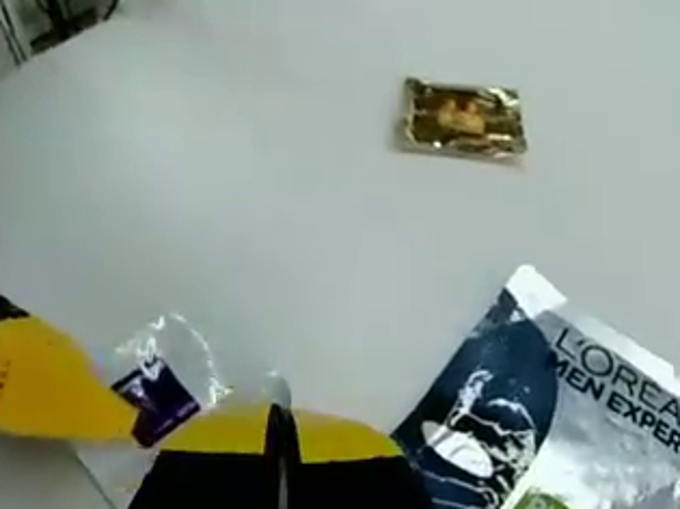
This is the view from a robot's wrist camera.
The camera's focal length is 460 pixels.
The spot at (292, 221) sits 18 centimeters from the camera.
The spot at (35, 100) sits 26 centimeters from the camera.
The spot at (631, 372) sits 13 centimeters from the camera.
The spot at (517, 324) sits 14 centimeters from the camera.
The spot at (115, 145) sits 22 centimeters from the camera.
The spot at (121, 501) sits 11 centimeters from the camera.
